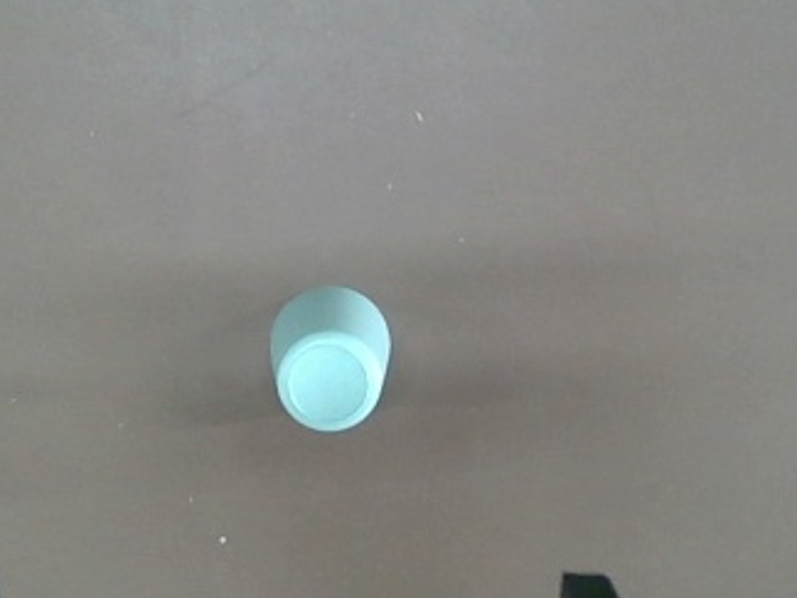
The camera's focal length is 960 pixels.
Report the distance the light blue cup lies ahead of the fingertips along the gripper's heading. 34.8 centimetres.
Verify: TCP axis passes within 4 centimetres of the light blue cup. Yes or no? Yes.
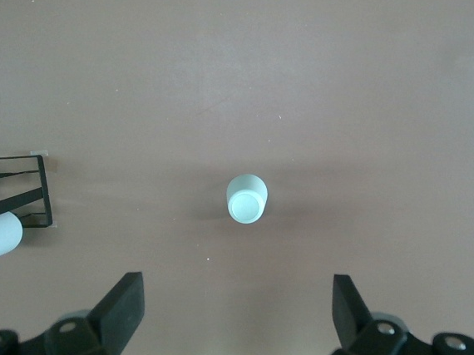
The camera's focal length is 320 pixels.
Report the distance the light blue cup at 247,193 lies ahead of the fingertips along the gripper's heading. 33.8 centimetres.
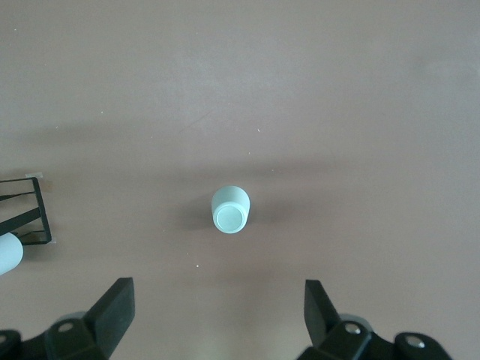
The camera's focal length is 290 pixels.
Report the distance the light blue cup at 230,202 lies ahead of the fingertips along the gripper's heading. 32.5 centimetres.
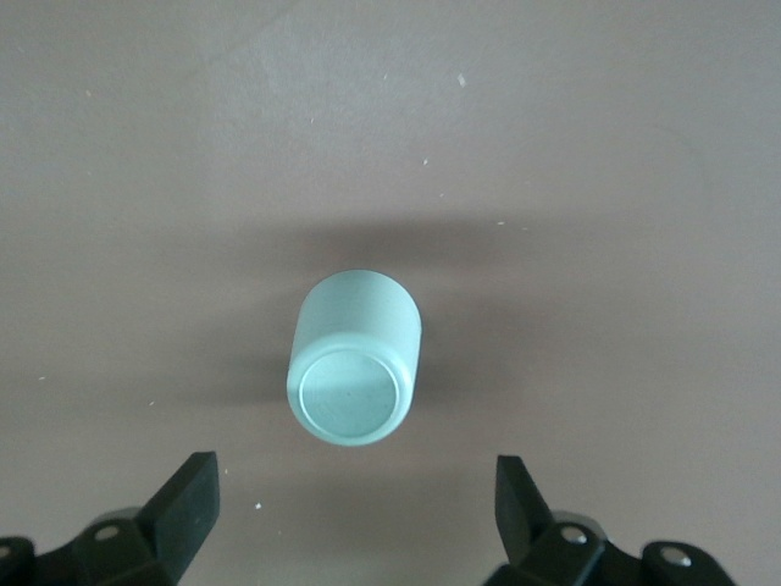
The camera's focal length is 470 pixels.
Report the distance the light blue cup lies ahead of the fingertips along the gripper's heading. 4.1 centimetres.
